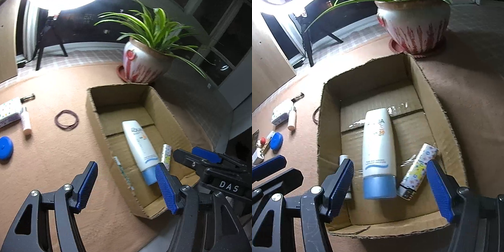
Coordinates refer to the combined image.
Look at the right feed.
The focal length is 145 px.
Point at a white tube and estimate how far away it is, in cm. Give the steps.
Pixel: (378, 146)
Opposite edges: (362, 154), (395, 153)
Apparent span = sqrt((395 - 362)^2 + (154 - 153)^2) = 33 px
Physical span: about 4.7 cm
Distance = focal length * physical span / apparent span = 145 * 4.7 / 33 = 20.7 cm
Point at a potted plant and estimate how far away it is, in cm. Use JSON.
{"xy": [413, 24], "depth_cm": 22.3}
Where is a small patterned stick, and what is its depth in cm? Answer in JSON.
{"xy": [418, 171], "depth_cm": 18.4}
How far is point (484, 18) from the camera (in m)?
0.382
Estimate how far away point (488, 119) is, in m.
0.208
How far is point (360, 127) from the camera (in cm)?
25.6
